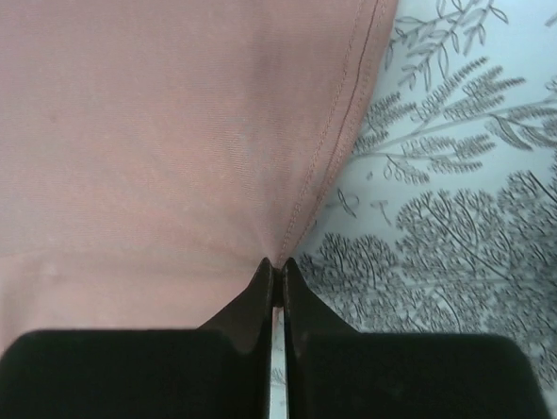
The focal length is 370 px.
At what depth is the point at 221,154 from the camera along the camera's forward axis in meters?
0.147

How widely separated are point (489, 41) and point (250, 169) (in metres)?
0.091

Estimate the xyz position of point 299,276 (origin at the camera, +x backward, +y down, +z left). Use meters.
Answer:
(-0.120, 0.022, -0.007)

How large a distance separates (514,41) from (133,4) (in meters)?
0.128

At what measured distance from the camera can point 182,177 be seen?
0.154 m

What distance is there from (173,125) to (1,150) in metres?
0.086

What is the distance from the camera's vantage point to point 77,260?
18.1cm

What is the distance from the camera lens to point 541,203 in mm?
131

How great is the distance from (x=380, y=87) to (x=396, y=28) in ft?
0.061

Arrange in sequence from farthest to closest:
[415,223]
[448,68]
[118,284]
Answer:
[118,284] > [415,223] > [448,68]

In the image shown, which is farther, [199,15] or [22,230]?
[22,230]

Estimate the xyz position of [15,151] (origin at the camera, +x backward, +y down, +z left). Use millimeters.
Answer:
(-166, -26, 118)

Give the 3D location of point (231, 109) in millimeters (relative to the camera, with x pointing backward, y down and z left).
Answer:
(-140, -37, 18)

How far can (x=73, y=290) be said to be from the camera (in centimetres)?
18.9

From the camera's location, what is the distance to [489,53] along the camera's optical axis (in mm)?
118

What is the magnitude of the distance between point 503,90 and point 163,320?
174 mm

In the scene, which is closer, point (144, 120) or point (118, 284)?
point (144, 120)

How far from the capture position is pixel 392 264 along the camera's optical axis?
0.153 metres

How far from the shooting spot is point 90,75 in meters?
0.147

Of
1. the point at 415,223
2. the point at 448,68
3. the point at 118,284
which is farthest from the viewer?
the point at 118,284

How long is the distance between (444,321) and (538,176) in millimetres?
69

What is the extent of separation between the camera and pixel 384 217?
14.6cm
